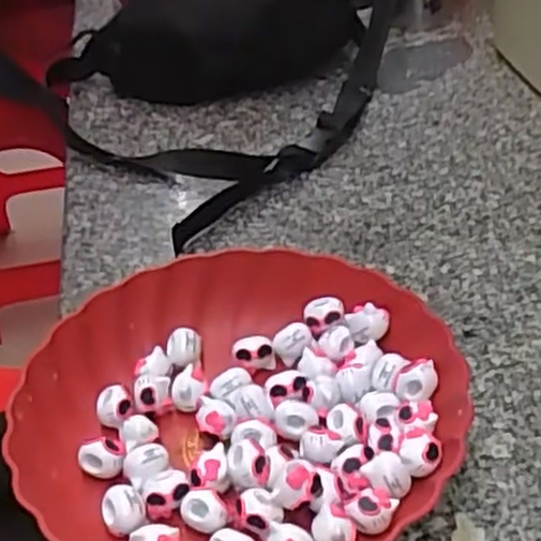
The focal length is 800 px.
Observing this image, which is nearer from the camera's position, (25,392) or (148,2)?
(25,392)

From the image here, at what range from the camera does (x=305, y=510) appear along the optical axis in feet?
1.302

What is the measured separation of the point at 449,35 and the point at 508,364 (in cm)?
52.2

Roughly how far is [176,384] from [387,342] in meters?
0.131

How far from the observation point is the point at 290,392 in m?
0.466

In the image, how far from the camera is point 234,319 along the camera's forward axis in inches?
20.60

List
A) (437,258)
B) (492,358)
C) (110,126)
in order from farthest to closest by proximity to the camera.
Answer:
1. (110,126)
2. (437,258)
3. (492,358)

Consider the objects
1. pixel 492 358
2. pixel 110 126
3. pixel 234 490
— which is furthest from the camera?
pixel 110 126

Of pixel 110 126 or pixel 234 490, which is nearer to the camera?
pixel 234 490

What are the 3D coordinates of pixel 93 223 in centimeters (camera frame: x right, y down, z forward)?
(-14.6, -3.7, 67.3)

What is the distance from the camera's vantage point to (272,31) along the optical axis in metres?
0.834

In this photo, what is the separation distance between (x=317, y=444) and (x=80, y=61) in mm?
588

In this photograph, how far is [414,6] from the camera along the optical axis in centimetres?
90.8

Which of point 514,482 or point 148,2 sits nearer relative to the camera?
point 514,482

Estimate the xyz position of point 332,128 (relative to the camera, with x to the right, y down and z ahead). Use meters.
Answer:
(0.056, -0.124, 0.724)

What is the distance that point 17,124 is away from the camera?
5.214ft

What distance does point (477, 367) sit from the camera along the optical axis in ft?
1.622

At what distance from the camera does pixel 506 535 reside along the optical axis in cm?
39.8

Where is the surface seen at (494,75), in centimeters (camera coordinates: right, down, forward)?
(22.4, -19.2, 81.6)

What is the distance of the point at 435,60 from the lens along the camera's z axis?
33.87 inches

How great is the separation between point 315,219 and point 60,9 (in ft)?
2.884

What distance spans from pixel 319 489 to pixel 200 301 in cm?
16.9

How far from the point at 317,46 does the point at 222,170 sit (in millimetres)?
233
